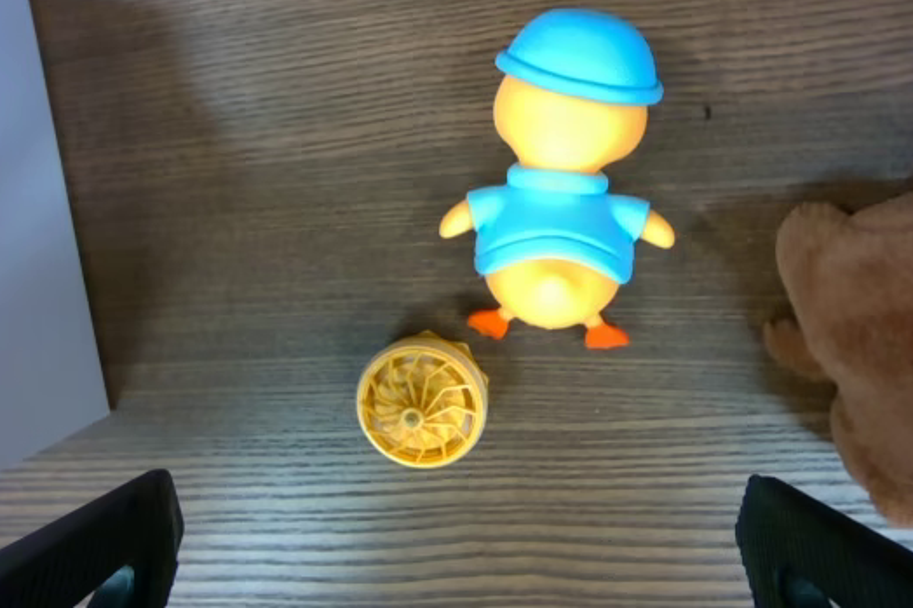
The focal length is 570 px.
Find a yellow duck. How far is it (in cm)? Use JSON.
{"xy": [560, 230], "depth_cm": 17.8}
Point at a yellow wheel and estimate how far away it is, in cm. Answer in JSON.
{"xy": [424, 382], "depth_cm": 21.7}
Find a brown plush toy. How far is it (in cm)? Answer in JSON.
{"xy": [905, 270], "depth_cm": 15.1}
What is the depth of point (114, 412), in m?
0.26
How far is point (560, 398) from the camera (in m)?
0.23
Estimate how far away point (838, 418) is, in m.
0.20
